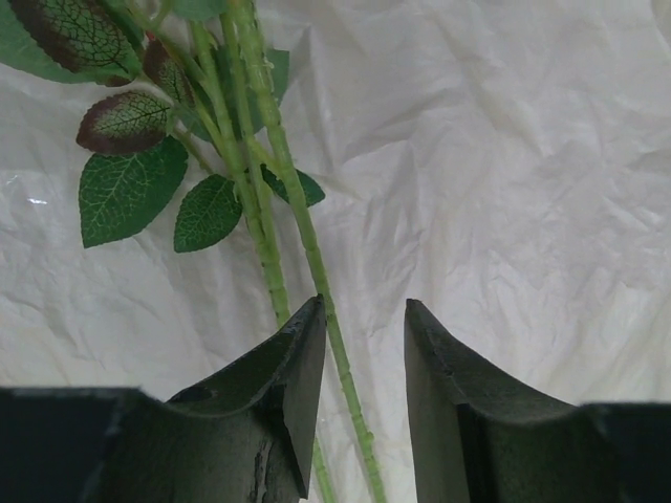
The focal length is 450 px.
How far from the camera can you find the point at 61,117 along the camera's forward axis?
0.471ft

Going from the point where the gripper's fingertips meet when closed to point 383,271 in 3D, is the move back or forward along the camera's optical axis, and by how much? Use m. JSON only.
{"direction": "forward", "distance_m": 0.037}

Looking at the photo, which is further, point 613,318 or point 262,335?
point 613,318

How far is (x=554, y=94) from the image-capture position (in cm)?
18.9

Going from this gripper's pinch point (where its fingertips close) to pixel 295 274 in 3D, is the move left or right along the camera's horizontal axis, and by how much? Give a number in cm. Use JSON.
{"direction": "left", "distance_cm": 2.5}

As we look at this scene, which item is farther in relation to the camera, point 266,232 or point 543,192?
point 543,192

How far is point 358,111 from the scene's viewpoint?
0.169 metres

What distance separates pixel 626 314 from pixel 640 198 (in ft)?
0.192

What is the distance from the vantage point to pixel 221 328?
0.174m

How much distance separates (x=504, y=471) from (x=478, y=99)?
0.529ft

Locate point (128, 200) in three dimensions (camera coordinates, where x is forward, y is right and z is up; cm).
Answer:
(14.5, -6.4, 1.6)

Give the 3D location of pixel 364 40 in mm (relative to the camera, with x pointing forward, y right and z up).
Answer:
(166, 11, 77)

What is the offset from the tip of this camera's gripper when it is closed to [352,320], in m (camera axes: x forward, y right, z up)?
(0.039, -0.002, -0.010)

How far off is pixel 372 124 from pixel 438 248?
0.193ft

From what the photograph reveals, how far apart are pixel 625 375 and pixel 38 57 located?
28.5 cm

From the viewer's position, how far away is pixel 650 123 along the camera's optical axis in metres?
0.198

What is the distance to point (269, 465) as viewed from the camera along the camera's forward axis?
0.204ft

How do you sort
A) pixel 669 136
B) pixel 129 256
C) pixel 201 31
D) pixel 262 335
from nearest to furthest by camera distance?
1. pixel 201 31
2. pixel 129 256
3. pixel 262 335
4. pixel 669 136

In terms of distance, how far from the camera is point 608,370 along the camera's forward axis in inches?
8.93

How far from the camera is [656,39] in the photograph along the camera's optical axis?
18.7 cm

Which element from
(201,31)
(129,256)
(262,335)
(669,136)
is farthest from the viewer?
(669,136)

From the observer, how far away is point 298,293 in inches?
6.99

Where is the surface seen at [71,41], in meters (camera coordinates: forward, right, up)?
(0.128, -0.071, 0.057)

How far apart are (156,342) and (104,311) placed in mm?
21

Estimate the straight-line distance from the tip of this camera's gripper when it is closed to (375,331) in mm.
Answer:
46

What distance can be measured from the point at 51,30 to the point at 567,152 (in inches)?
7.60
